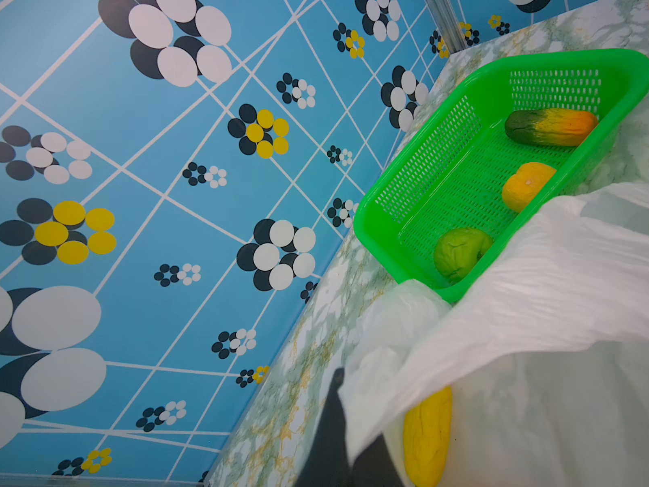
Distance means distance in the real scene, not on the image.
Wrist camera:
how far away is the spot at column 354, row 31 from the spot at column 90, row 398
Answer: 81cm
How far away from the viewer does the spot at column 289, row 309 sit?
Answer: 64cm
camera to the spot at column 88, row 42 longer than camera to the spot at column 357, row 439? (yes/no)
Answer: yes
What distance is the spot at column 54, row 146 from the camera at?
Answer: 40cm
